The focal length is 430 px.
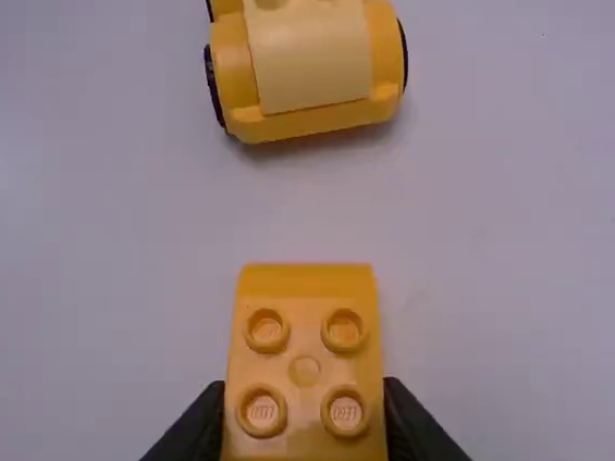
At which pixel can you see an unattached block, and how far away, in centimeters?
(304, 352), 8.8 centimeters

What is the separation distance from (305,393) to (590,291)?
8.5 centimetres

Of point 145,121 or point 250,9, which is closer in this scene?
point 250,9

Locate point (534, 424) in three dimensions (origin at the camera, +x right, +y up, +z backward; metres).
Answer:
(0.054, -0.046, -0.099)

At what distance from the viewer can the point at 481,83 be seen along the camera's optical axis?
6.20 inches

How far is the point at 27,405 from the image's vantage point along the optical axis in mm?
107

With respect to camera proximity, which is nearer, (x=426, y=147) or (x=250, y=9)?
(x=250, y=9)

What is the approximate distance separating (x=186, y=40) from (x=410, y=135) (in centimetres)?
10.3

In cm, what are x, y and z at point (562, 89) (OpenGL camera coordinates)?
(9.1, 5.0, -15.4)

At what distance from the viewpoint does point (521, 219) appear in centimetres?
12.8

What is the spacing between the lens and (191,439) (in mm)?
65

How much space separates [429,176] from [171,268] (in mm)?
85

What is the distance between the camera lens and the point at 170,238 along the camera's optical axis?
131 mm

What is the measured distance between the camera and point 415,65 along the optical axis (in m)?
0.164

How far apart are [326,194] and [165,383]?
7.2 centimetres

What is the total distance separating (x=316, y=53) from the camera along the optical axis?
0.388 ft

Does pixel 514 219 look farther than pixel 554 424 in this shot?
Yes

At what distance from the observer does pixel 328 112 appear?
128 millimetres
